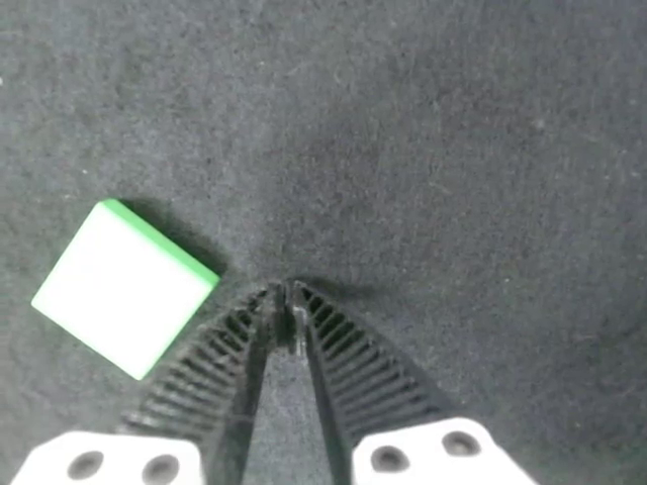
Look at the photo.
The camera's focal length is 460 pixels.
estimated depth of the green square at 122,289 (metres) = 0.118
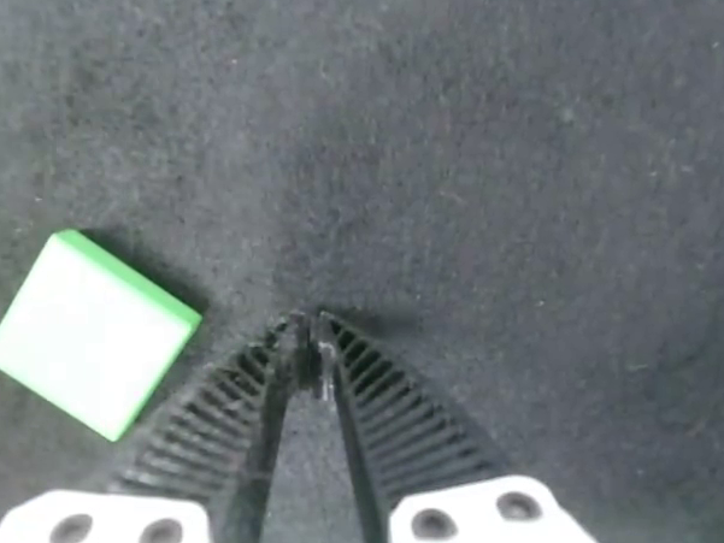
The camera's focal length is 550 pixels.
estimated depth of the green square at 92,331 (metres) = 0.118
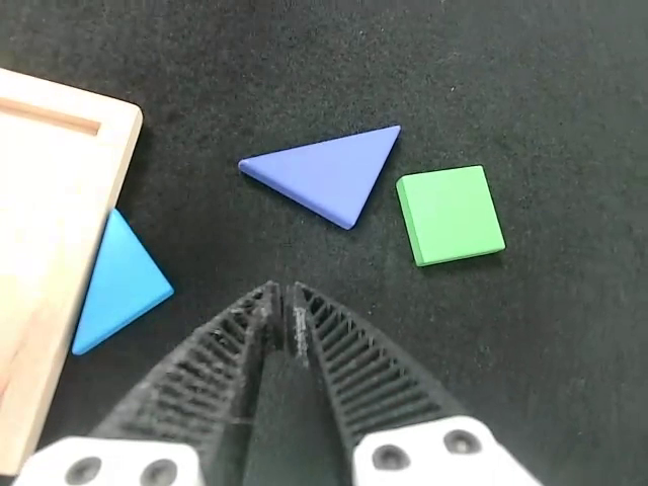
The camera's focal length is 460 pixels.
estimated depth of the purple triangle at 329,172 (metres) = 0.173
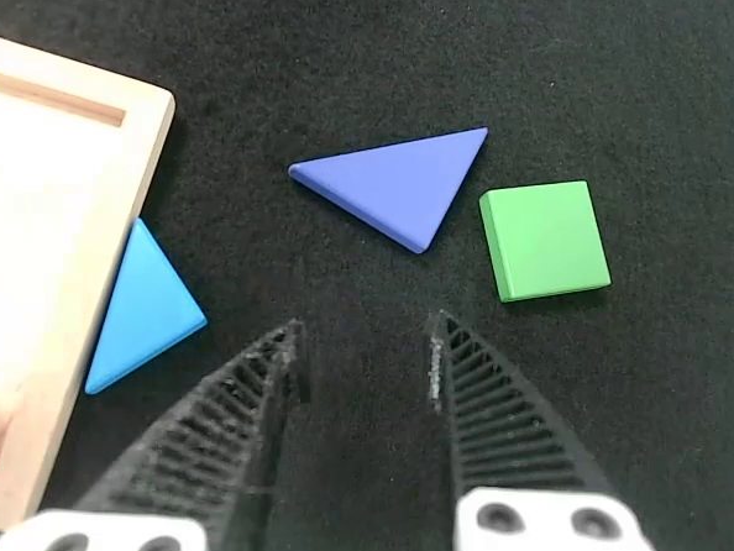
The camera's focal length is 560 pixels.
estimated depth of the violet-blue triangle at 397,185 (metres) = 0.172
